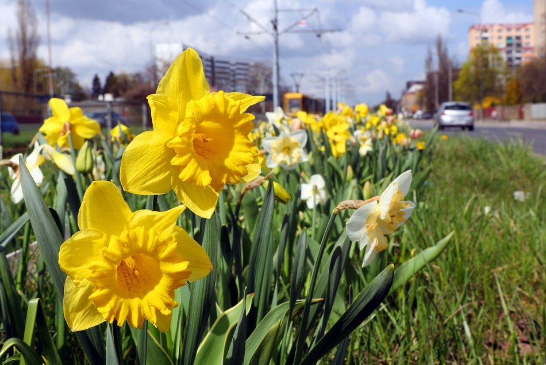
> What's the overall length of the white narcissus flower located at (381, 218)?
about 7.0cm
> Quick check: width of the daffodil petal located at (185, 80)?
about 2.8cm
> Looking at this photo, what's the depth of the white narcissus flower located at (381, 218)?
about 50.7cm
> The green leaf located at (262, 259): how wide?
about 1.8cm
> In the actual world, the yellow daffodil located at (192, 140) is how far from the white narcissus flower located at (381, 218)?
about 13.5cm
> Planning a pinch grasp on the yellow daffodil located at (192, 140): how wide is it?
about 8.4cm
